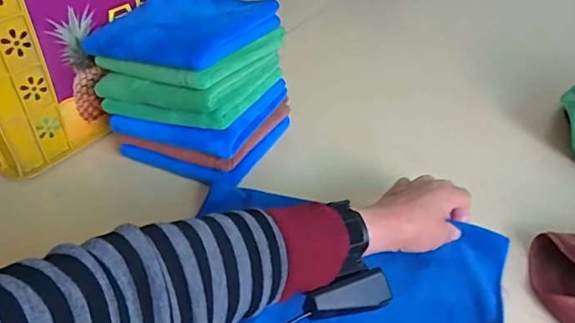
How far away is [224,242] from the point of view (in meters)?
0.322

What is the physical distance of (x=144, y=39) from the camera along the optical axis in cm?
49.8

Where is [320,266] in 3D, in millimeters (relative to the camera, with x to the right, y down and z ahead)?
(26, 84, 378)

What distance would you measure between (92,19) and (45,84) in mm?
100

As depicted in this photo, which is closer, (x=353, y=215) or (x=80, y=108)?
(x=353, y=215)

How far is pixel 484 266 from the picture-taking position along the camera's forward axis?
47.1 centimetres

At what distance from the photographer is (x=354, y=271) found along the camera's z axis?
0.393 m

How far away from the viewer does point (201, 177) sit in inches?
22.81

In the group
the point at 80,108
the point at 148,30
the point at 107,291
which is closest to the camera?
the point at 107,291

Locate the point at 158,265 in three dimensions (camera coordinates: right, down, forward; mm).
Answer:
(-78, 63, 287)

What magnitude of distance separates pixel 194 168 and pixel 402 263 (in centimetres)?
26.6

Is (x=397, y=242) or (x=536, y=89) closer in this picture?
(x=397, y=242)

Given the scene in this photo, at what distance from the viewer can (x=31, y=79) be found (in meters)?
0.557

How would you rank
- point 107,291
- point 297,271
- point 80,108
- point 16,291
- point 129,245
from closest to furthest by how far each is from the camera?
point 16,291
point 107,291
point 129,245
point 297,271
point 80,108

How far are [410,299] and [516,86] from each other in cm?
43.4

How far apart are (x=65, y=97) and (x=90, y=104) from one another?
0.043m

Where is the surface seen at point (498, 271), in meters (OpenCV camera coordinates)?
(0.208, 0.109, 0.469)

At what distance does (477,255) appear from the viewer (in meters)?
0.480

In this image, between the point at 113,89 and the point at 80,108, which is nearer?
the point at 113,89

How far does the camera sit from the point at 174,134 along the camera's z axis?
55.5 centimetres

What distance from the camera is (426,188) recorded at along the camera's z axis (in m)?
0.455

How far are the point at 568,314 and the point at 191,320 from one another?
1.130 ft

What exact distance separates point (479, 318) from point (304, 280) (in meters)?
0.177
